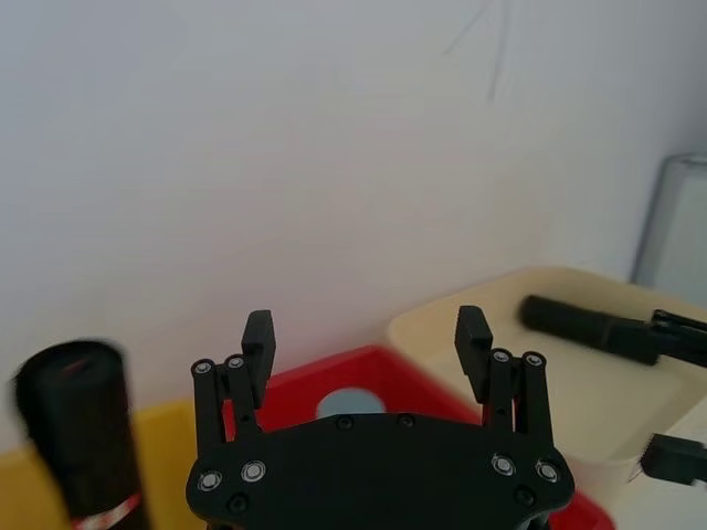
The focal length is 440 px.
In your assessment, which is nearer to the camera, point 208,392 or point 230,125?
point 208,392

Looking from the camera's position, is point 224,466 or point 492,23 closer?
point 224,466

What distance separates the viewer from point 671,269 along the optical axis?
0.792m

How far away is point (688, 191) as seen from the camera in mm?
749

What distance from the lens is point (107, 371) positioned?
0.224 metres

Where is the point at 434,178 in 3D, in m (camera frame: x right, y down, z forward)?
(0.089, -0.095, 0.471)

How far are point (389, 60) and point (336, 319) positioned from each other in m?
0.253

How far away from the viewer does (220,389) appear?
142mm

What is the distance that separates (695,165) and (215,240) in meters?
0.812

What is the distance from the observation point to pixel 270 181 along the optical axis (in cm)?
35.6

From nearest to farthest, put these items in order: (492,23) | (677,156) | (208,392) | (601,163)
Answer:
1. (208,392)
2. (492,23)
3. (601,163)
4. (677,156)

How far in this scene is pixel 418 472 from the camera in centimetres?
10.4

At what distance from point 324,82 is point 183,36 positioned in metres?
0.113

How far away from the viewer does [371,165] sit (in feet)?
1.360

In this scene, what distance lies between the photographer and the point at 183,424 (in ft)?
1.105

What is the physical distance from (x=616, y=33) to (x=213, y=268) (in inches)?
22.85

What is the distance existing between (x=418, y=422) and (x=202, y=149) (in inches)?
10.51

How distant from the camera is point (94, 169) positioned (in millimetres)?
278

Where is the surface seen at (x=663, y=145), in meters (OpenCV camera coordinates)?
(0.536, -0.209, 0.741)

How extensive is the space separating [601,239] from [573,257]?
81 millimetres

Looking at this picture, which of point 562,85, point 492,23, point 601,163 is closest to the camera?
point 492,23

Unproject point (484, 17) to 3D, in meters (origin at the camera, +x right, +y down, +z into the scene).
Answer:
(0.130, -0.246, 0.425)

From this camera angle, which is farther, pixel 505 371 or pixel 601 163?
pixel 601 163
